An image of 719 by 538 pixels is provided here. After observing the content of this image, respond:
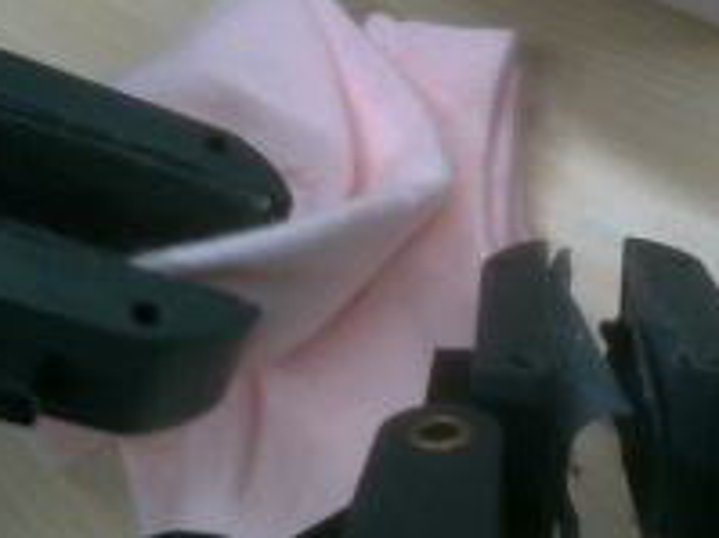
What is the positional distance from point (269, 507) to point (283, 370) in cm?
2.0

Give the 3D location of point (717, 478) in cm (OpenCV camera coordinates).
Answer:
(3.2, 1.9, 6.7)

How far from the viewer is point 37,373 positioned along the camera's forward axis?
0.291 feet

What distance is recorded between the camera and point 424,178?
0.358ft

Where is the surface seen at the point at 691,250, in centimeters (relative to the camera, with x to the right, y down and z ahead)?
(5.3, -0.3, 11.8)

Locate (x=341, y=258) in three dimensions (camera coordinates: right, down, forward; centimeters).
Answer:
(-0.2, -0.1, 10.5)

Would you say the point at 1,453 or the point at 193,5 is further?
the point at 193,5

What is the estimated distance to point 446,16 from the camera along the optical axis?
0.518ft

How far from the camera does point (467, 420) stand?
6.8 centimetres

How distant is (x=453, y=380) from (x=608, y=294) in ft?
0.173

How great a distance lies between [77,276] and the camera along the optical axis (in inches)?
3.53

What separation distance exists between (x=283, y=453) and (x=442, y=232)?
0.039m

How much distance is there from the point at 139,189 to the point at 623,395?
0.069 m

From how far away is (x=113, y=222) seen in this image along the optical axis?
11.6cm

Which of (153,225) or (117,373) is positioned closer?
(117,373)

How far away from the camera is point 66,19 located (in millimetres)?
213

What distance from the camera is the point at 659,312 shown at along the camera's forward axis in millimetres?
75

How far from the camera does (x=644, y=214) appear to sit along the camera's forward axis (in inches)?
4.87

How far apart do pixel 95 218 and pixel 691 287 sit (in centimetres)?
8.0

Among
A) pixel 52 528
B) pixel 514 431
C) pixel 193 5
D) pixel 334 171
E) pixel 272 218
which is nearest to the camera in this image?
pixel 514 431

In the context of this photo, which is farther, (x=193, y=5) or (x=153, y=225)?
(x=193, y=5)

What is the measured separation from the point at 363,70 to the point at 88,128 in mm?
42

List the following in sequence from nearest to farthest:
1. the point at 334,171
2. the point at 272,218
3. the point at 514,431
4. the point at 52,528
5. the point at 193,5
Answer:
1. the point at 514,431
2. the point at 272,218
3. the point at 334,171
4. the point at 52,528
5. the point at 193,5
